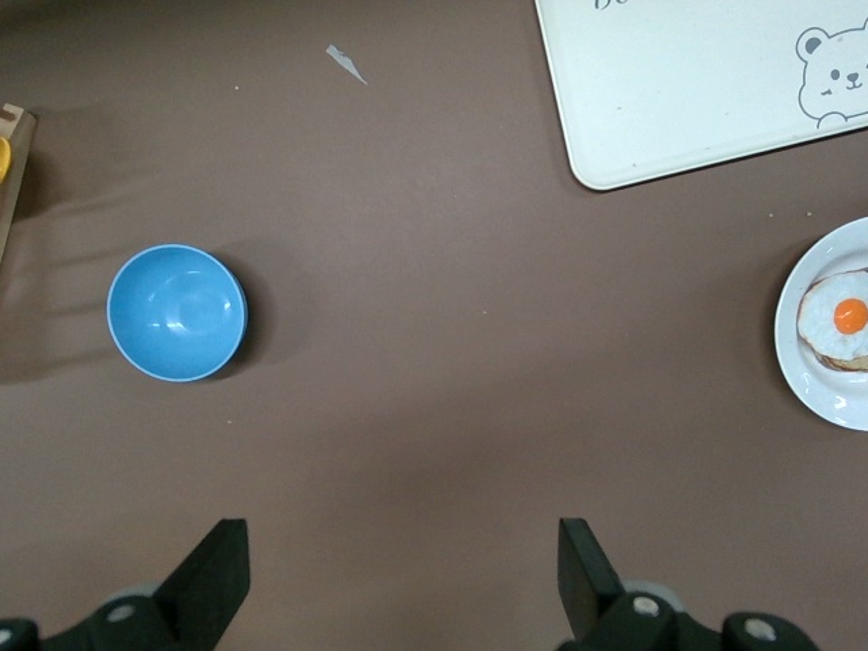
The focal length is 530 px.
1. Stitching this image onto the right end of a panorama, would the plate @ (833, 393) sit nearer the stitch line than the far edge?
no
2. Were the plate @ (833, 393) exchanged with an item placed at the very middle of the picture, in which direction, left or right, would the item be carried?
right
